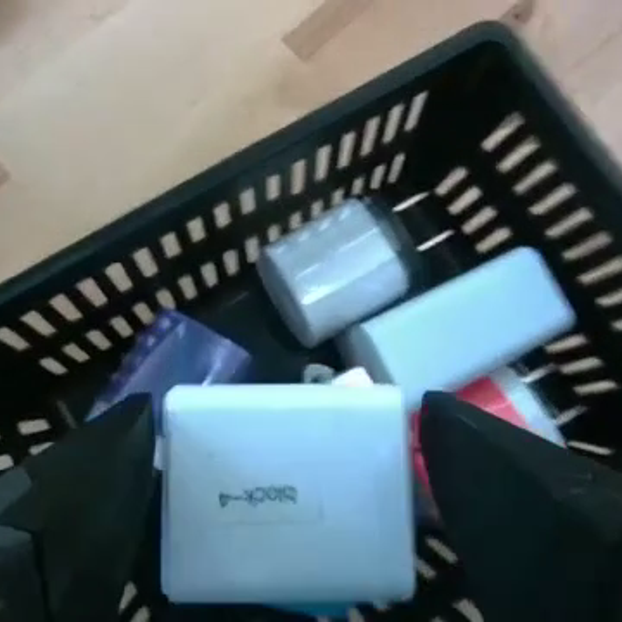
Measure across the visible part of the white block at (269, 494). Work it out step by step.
True size ≈ 3.9 cm
Endpoints: (165, 494), (412, 494)
Apparent size = 412 − 165 = 247 px
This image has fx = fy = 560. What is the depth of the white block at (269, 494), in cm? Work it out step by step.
Depth = focal length × true size / apparent size = 560 × 3.9 / 247 = 8.8 cm
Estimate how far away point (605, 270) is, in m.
0.129
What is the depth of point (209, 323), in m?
0.161
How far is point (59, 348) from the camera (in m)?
0.137
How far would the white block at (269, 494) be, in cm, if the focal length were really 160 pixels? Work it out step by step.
Depth = focal length × true size / apparent size = 160 × 3.9 / 247 = 2.5 cm
